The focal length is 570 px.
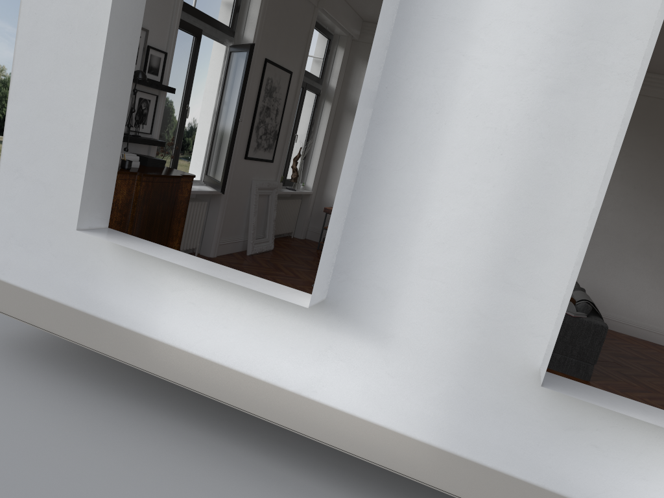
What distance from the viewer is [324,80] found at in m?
10.2

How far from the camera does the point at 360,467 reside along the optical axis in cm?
417

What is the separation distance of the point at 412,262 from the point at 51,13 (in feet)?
9.75

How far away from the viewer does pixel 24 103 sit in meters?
4.06

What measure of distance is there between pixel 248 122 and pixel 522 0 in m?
4.99

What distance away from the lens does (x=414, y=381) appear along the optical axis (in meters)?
3.38

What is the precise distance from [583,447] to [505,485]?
1.60 ft

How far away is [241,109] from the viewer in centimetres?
663

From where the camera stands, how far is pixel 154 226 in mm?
5004

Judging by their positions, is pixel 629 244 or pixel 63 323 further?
pixel 629 244

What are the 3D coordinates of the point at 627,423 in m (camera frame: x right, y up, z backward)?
(1.56, -0.85, -3.04)

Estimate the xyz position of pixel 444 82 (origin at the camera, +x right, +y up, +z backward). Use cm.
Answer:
(61, 98, -314)

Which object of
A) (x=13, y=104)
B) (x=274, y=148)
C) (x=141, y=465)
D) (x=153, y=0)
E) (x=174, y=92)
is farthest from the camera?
(x=274, y=148)

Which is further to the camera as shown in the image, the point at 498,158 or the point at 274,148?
the point at 274,148

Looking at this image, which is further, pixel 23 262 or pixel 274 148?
pixel 274 148

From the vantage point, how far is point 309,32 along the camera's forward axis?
844 centimetres

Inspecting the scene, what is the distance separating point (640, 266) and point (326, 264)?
25.0 ft

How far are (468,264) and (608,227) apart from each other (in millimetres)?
7056

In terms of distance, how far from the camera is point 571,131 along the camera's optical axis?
297cm

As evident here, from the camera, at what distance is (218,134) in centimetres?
709

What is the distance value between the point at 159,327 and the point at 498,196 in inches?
93.0

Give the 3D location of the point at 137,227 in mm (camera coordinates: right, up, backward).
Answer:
(-1621, 285, -4784)

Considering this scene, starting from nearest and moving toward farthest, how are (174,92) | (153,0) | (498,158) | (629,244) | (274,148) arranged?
(498,158) → (153,0) → (174,92) → (274,148) → (629,244)
